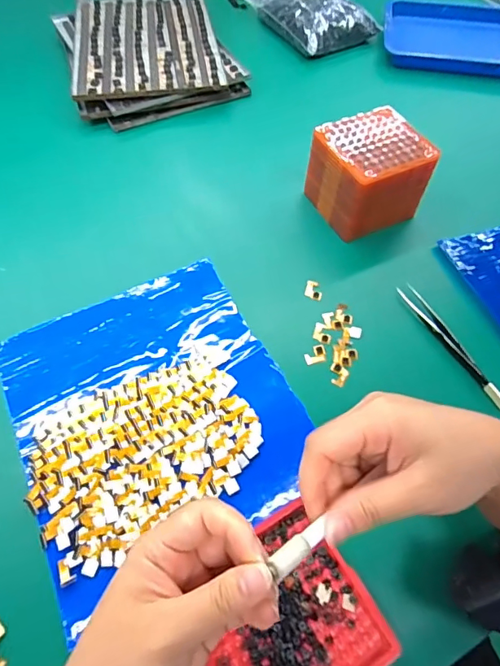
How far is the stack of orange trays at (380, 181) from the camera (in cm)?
45.6
